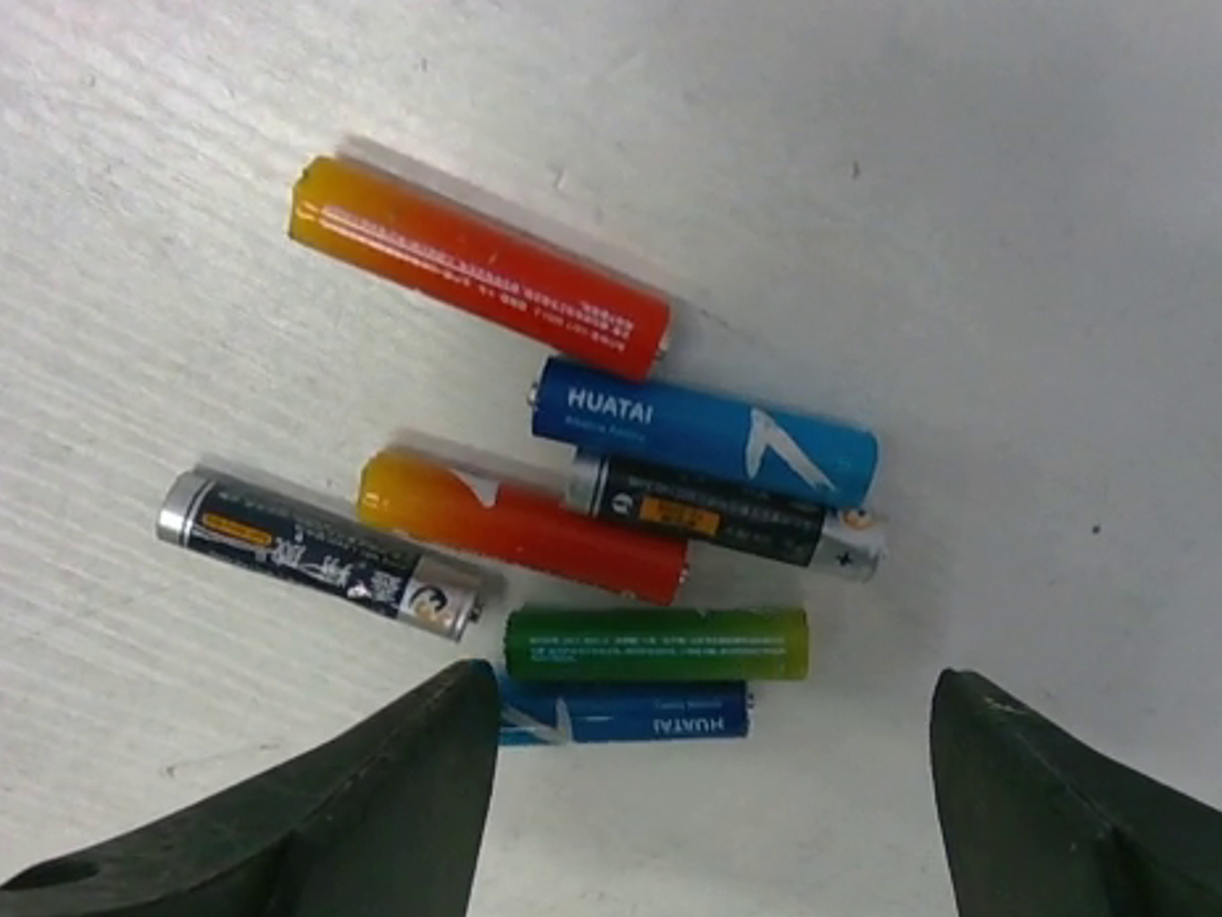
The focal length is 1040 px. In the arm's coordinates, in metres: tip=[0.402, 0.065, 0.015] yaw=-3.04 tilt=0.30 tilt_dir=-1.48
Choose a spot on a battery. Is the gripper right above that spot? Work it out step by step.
Battery: at (409, 235)
Where the gripper would land: (709, 684)
Gap right in the picture ≈ -0.033 m
Gap up in the picture ≈ 0.066 m
Picture right, in the arm's axes = (cos(yaw), sin(yaw)) = (cos(-3.04), sin(-3.04)) = (-0.995, -0.101)
Picture up, in the arm's axes = (-sin(yaw), cos(yaw)) = (0.101, -0.995)
Move = gap right * picture right + gap up * picture up = -0.033 * (-0.995, -0.101) + 0.066 * (0.101, -0.995) = (0.040, -0.062) m
Goal = tip + move = (0.402, 0.065) + (0.040, -0.062) = (0.442, 0.003) m
Distance to move = sqrt(0.040^2 + (-0.062)^2) = 0.074 m
Lined up (within 0.02 m)? 0.074 >= 0.02, so no
